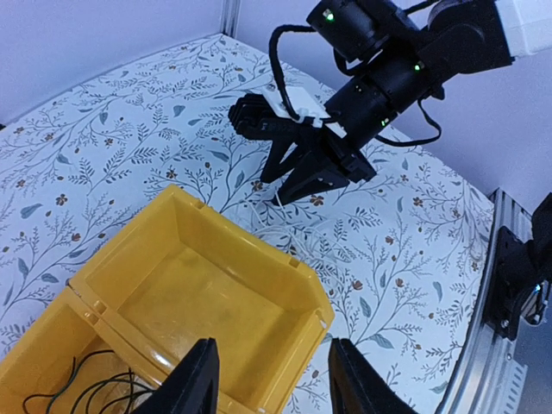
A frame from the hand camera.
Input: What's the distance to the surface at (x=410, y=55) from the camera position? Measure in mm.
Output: Roughly 210mm
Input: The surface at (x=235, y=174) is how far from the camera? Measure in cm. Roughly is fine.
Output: Roughly 36cm
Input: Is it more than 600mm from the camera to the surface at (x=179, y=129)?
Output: No
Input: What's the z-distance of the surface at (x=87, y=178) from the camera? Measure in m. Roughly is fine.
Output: Roughly 0.31m
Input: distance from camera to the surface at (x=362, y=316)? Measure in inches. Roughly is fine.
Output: Roughly 11in
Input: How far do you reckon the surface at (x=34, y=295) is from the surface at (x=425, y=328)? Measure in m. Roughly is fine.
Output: Roughly 0.42m
